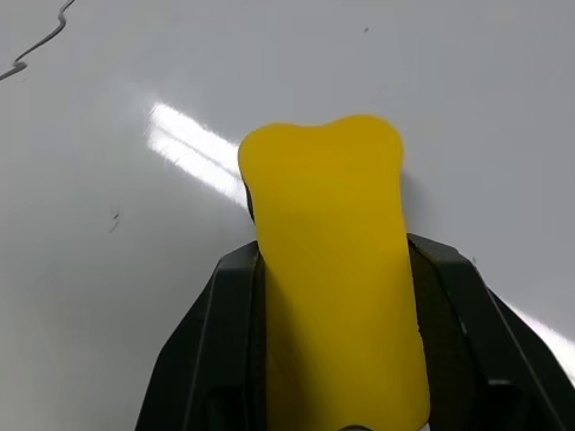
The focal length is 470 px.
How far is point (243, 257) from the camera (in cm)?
8.8
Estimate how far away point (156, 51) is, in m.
0.15
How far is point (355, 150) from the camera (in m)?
0.10
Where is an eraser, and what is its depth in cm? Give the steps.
Location: (335, 274)
Endpoints: (318, 126), (349, 426)
Size in pixels = √((349 − 318)² + (426 − 126)²) = 302 px
Real size ≈ 5.9 cm
Depth = focal length × real size / size in pixels = 470 × 5.9 / 302 = 9.2 cm
